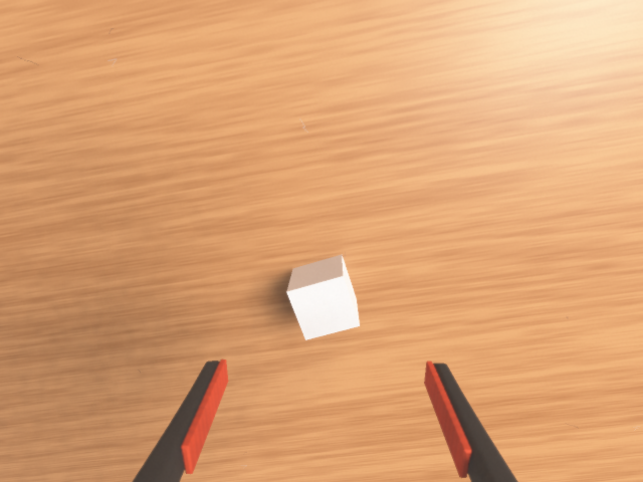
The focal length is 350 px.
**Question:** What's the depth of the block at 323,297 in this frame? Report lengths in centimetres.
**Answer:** 14.7 centimetres

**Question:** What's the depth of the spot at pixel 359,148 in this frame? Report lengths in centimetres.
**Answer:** 15.1 centimetres

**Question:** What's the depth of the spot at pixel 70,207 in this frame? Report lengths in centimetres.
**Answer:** 16.4 centimetres

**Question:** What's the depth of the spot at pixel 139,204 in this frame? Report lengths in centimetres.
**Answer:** 16.2 centimetres

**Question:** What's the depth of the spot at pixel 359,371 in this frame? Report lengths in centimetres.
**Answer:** 18.8 centimetres

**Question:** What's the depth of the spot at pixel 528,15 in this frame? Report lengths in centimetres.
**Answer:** 13.3 centimetres

